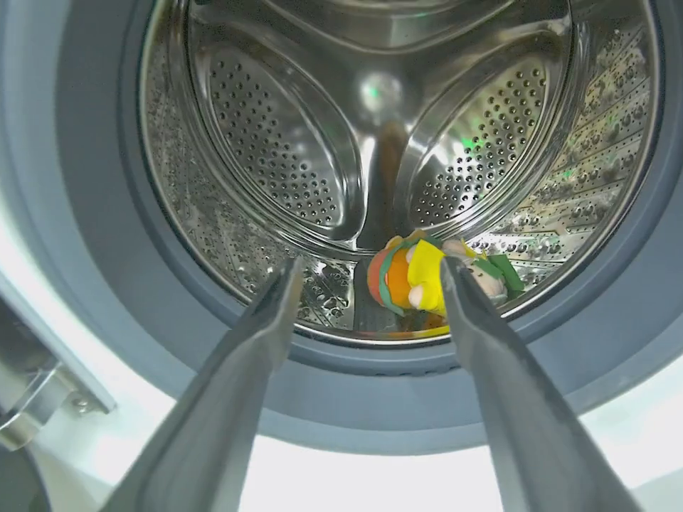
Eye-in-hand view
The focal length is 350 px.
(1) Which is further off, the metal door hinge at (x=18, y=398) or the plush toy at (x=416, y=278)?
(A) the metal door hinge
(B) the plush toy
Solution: B
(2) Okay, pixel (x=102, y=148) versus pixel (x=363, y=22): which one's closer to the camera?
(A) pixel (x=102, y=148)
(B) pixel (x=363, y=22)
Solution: A
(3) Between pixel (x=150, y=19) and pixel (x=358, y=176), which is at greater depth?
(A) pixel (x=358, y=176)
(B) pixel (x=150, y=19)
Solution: A
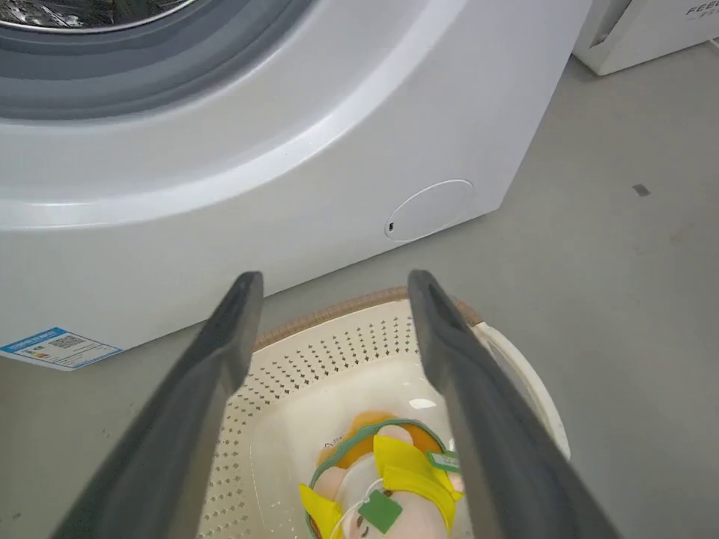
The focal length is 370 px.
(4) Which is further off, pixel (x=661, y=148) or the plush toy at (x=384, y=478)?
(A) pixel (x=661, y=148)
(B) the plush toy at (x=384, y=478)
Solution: A
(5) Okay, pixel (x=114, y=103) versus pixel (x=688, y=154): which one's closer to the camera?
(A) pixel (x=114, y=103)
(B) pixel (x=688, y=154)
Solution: A
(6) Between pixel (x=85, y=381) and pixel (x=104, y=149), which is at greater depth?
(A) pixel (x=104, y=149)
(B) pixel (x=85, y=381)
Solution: B
